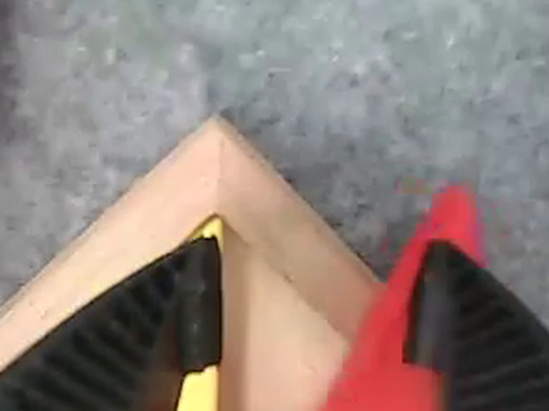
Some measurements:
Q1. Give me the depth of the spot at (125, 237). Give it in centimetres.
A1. 13.5 cm, roughly.

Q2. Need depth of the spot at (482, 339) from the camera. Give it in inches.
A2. 4.2 in, roughly.

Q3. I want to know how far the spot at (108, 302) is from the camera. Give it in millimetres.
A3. The camera is 107 mm from the spot at (108, 302).

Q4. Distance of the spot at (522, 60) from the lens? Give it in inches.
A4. Approximately 5.4 in.

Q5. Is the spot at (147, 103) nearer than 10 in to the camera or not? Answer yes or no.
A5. Yes.

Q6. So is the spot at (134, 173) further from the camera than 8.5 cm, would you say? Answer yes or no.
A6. Yes.

